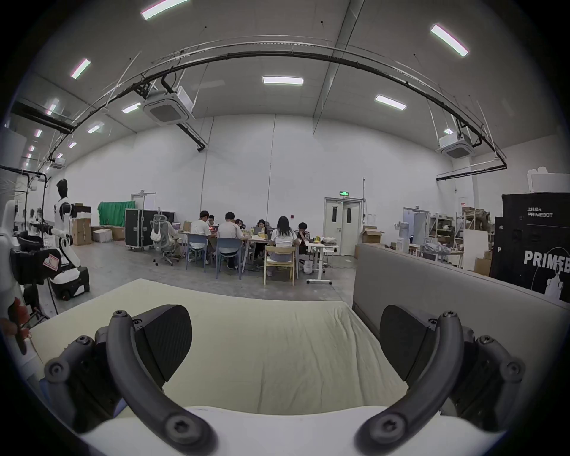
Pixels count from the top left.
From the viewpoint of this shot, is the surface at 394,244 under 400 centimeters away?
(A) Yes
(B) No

(B) No

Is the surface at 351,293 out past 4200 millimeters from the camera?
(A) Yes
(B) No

(B) No

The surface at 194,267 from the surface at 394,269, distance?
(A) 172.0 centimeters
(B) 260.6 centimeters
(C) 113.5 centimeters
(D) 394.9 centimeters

(D) 394.9 centimeters

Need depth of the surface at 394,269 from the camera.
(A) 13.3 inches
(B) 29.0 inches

(B) 29.0 inches

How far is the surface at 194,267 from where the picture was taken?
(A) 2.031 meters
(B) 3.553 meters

(B) 3.553 meters

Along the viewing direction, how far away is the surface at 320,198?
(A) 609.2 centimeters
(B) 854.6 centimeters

(A) 609.2 centimeters

